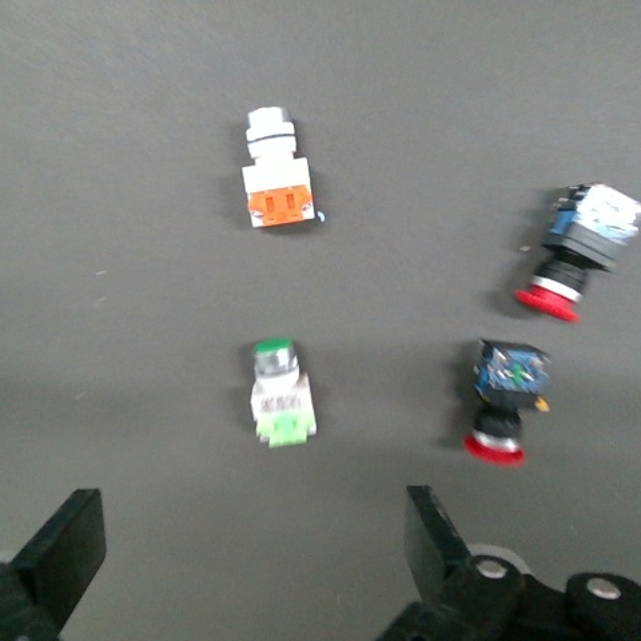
from the fingertips, is the green-block button located at <281, 399> under 7 cm away
no
